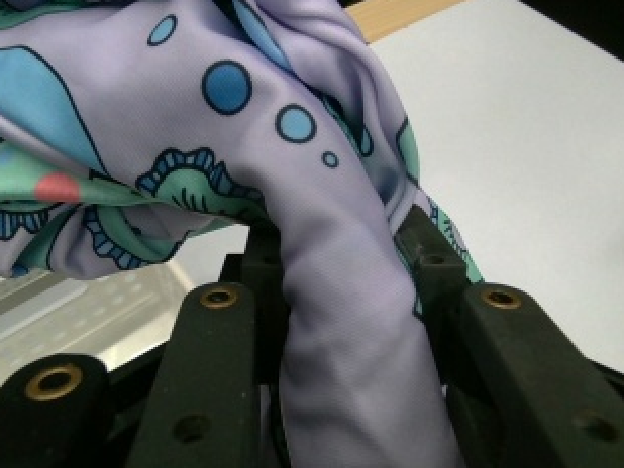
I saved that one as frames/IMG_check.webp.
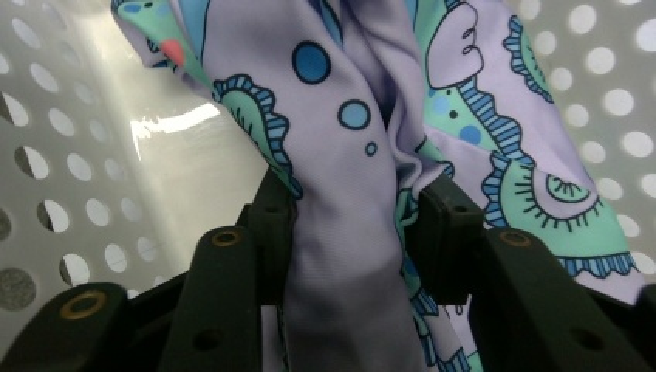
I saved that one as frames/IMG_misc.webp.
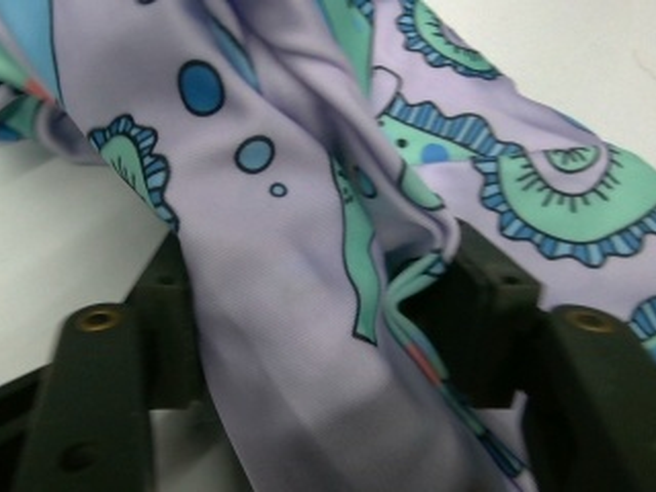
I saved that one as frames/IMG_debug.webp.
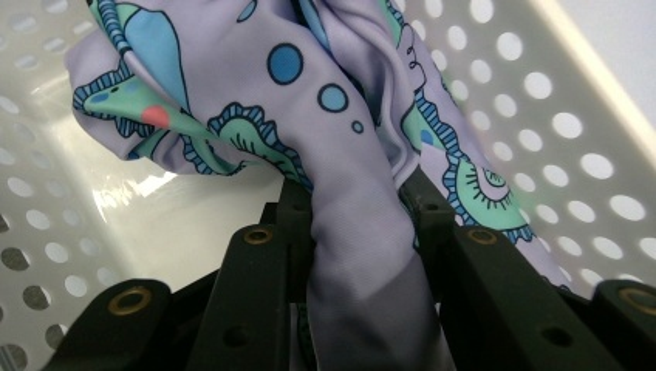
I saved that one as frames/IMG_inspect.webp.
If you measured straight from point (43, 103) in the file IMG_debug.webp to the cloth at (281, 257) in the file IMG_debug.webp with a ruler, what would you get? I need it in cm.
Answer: 5.8
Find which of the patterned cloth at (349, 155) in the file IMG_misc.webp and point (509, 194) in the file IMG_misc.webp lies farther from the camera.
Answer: point (509, 194) in the file IMG_misc.webp
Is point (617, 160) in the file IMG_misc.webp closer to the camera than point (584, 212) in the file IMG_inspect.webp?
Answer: No.
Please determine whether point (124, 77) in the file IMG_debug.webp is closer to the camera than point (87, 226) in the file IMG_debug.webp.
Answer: Yes.
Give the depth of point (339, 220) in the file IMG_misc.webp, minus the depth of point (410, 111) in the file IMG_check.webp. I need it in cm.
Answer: -37.9
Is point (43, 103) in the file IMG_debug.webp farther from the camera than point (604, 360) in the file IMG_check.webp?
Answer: No.
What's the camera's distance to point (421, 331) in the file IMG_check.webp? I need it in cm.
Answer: 7.8
